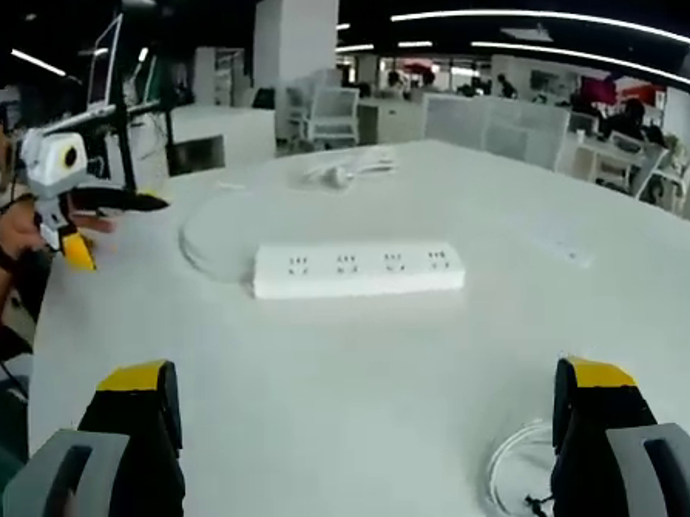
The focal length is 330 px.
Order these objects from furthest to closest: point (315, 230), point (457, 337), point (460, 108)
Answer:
point (460, 108), point (315, 230), point (457, 337)

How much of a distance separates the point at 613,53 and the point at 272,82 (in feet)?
15.98

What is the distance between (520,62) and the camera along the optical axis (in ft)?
11.81

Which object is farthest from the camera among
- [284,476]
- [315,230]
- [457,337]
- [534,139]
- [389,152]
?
[534,139]

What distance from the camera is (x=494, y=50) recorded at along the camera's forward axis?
3790 millimetres

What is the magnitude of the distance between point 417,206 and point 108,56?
0.82 metres

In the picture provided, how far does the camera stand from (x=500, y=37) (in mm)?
3588

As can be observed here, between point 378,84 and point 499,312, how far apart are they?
5.06 meters

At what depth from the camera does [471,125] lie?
1.42 m

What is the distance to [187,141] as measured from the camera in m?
1.87

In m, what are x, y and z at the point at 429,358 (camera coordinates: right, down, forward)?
(0.063, 0.077, 0.233)

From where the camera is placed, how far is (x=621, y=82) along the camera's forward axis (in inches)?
104.24

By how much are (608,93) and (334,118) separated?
145.40 inches

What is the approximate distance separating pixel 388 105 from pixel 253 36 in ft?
10.28

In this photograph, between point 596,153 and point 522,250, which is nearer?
point 522,250

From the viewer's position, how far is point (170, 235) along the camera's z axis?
1.352ft

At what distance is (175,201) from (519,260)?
561 mm

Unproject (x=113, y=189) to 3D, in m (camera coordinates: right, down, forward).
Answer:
(-0.301, -0.080, 0.337)

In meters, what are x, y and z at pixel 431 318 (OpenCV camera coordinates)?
(0.074, 0.053, 0.274)

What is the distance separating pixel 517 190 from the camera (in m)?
0.60

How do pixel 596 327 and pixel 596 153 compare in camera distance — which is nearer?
pixel 596 327

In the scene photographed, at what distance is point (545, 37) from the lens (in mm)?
3115

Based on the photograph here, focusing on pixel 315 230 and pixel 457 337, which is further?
pixel 315 230
